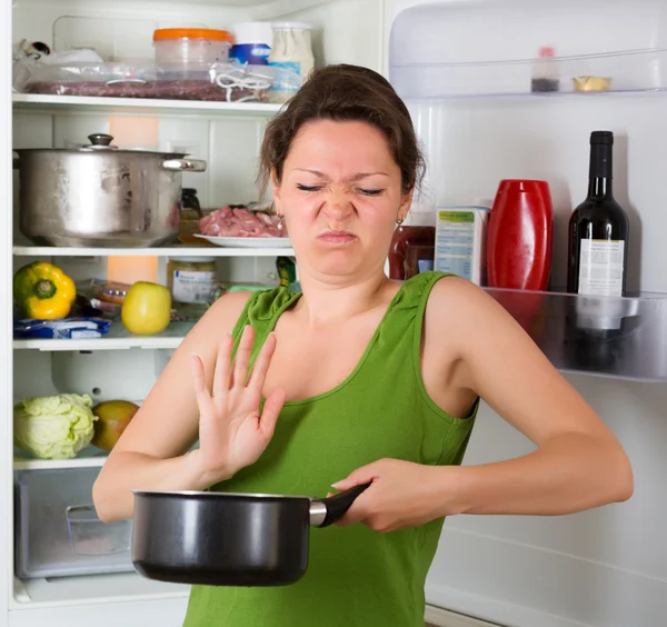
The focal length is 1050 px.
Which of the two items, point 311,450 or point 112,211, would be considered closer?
point 311,450

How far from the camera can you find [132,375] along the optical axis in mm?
2498

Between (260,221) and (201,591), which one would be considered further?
(260,221)

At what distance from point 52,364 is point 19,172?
18.8 inches

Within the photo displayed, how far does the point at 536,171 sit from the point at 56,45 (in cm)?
117

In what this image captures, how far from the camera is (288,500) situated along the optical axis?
30.8 inches

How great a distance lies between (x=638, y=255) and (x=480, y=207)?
286mm

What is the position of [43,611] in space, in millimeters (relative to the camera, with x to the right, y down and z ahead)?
(-583, 601, 2113)

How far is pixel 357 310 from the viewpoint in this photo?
1055 millimetres

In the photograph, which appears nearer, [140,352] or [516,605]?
[516,605]

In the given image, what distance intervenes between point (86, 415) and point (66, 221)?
406 mm

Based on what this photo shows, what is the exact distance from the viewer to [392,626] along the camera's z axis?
0.96 metres

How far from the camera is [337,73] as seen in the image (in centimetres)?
105

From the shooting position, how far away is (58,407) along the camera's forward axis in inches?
84.8

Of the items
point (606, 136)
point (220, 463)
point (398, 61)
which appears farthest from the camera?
point (398, 61)

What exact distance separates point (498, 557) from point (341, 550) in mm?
1089

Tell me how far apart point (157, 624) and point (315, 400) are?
1.38m

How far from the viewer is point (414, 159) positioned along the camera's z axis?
1.07m

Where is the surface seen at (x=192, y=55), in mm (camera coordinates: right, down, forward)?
(-292, -537, 2182)

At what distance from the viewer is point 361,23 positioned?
7.08 feet

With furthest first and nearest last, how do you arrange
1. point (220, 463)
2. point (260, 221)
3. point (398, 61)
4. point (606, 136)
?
point (260, 221)
point (398, 61)
point (606, 136)
point (220, 463)

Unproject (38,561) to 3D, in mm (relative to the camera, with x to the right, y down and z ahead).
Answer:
(-625, 526, 2223)

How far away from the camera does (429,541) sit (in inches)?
39.9
